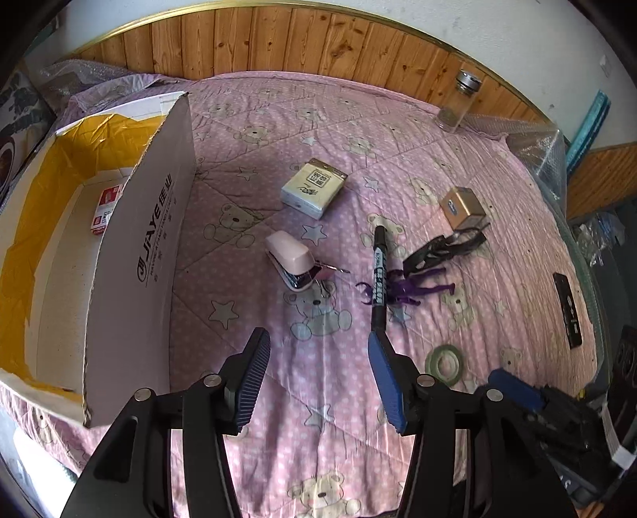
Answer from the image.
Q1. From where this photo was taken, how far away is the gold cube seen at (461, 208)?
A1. Roughly 300 millimeters.

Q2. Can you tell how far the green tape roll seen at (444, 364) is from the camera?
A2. Roughly 226 millimeters.

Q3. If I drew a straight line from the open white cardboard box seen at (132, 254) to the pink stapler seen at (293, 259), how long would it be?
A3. Roughly 129 millimeters.

